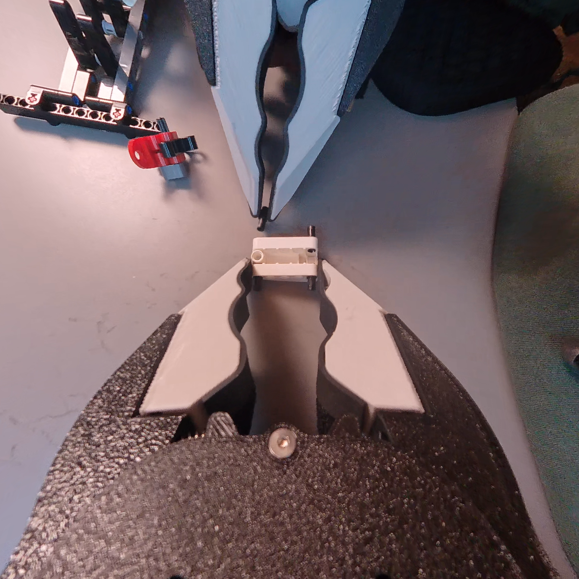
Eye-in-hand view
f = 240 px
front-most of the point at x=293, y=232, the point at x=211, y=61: point at x=211, y=61
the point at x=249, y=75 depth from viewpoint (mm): 111
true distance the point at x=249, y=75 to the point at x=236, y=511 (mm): 152
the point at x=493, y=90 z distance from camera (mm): 198
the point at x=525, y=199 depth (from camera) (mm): 176
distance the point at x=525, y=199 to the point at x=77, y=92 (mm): 315
